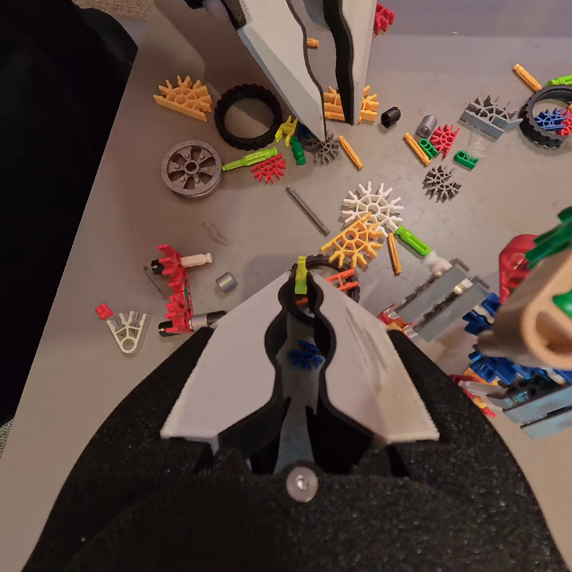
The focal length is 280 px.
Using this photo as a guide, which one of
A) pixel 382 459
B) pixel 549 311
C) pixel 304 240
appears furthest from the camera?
pixel 304 240

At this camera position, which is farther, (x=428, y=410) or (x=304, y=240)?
(x=304, y=240)

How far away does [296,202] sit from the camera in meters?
0.185

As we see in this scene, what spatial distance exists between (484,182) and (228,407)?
0.671 ft

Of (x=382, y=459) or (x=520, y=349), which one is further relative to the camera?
(x=382, y=459)

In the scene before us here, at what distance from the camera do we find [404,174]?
184mm

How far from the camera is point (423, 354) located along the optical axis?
8.2 centimetres

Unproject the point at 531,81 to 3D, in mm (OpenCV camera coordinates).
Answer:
(166, -138, 189)

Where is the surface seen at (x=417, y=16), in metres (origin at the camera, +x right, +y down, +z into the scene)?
(0.096, -0.194, 0.211)

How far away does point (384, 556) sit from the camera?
39 millimetres

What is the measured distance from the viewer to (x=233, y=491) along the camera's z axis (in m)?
0.048

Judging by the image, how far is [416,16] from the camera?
0.212 m

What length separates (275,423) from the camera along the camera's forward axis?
0.070 meters

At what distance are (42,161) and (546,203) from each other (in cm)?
31.0

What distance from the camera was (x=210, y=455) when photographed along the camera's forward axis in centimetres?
6.0

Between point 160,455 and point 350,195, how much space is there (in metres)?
0.164

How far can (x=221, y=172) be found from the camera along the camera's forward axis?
18.6 centimetres

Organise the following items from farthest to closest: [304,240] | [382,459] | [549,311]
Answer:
[304,240] > [382,459] > [549,311]

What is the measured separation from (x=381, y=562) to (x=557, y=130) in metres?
0.260

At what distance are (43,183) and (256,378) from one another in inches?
7.47

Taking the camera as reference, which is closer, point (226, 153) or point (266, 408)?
point (266, 408)

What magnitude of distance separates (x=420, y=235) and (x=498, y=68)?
0.452 ft

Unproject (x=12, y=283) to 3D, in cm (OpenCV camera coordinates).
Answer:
(-15.0, -0.1, 16.6)
